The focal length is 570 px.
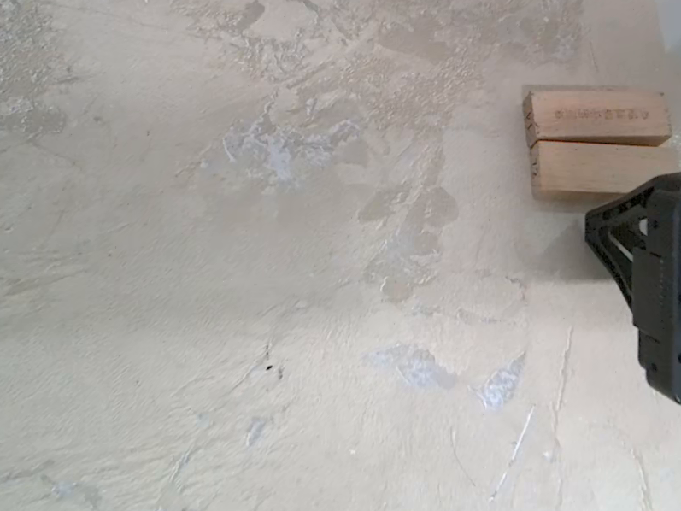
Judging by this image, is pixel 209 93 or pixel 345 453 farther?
pixel 209 93

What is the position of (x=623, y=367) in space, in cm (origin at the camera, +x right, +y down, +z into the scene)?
(13.6, 5.0, 26.6)

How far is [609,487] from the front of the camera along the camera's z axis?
0.257 metres

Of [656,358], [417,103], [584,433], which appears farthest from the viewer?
[417,103]

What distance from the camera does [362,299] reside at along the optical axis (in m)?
0.276

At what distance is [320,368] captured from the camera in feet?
0.889

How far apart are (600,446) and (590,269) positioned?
0.250 feet

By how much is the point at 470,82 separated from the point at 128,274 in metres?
0.187

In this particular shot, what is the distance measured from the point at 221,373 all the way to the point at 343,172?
10.1 cm

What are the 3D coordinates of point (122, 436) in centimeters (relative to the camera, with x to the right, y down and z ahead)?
(-8.6, 6.7, 26.9)

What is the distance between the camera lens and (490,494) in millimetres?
259

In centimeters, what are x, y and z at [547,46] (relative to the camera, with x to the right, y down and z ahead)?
(11.6, -11.0, 29.8)

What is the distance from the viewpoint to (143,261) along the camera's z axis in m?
0.282

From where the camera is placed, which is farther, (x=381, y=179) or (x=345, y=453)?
(x=381, y=179)

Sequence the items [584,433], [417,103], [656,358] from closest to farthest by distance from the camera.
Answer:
[656,358] → [584,433] → [417,103]

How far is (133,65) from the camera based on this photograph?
0.300 meters

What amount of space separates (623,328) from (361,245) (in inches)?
5.26

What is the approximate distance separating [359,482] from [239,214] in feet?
0.406

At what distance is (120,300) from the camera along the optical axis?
279 mm

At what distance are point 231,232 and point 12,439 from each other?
112 millimetres

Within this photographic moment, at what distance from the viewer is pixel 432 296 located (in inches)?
10.83

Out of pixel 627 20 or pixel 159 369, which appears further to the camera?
pixel 627 20

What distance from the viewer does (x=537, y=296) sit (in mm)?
273
